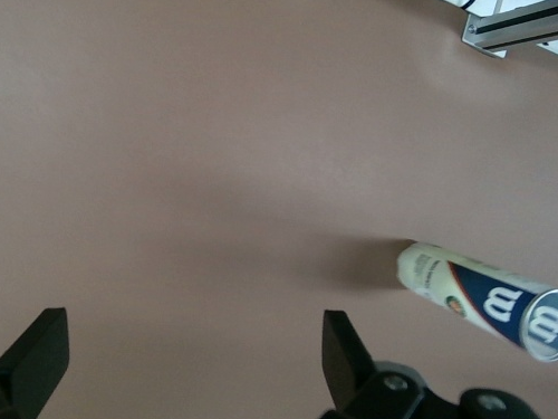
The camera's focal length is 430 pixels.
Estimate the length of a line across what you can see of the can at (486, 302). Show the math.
Actual span ≈ 6.8 cm
Edge pixels: (478, 325), (498, 269)
Span in pixels = sqrt((498 - 478)^2 + (325 - 269)^2) = 59 px
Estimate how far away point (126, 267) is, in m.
0.54
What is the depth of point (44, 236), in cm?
50.8
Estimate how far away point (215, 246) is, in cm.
56.4
